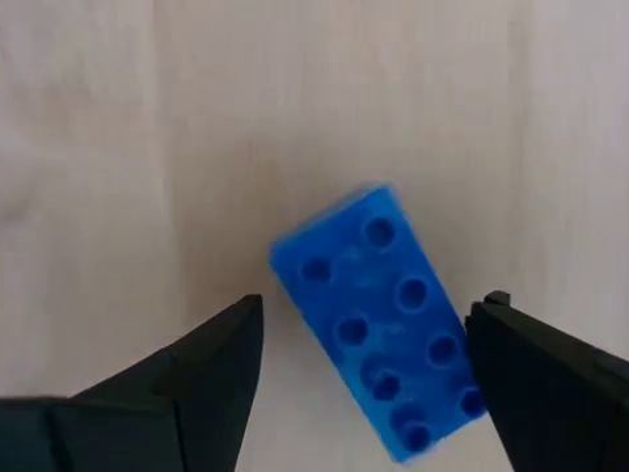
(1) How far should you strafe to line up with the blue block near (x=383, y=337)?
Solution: Right 0.4 centimeters
